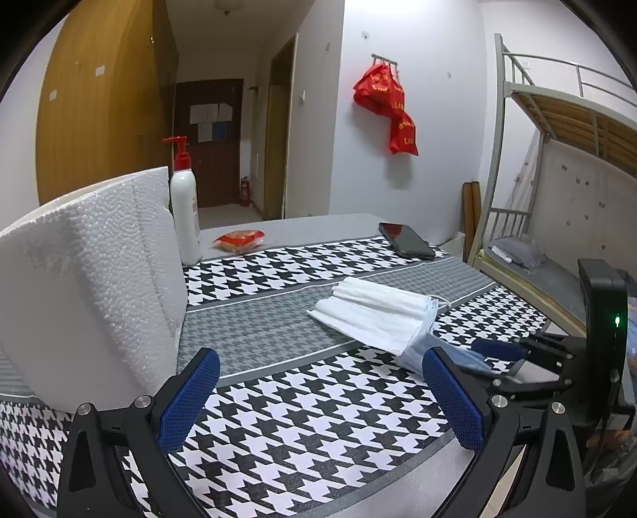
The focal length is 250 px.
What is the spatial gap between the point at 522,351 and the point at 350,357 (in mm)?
169

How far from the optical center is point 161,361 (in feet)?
0.49

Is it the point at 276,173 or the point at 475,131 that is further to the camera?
the point at 276,173

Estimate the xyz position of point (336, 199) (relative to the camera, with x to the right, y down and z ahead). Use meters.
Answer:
(0.096, -0.469, 1.423)

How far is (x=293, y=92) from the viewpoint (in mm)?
1612

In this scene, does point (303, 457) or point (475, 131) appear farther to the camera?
point (475, 131)

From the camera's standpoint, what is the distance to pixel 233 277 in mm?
331

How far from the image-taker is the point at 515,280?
1.04 meters

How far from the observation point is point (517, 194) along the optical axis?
156.1 centimetres

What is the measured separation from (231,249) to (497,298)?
17.70 inches

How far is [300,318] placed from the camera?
0.866ft

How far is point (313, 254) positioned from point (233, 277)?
0.464 feet

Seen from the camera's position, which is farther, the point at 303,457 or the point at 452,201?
the point at 452,201

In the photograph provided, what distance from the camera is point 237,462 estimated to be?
0.12 metres

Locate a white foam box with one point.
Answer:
(80, 287)

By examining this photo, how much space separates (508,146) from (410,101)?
3.664ft

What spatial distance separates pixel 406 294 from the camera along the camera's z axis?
265mm

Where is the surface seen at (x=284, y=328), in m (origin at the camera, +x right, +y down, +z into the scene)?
(-0.037, 0.053, 0.250)
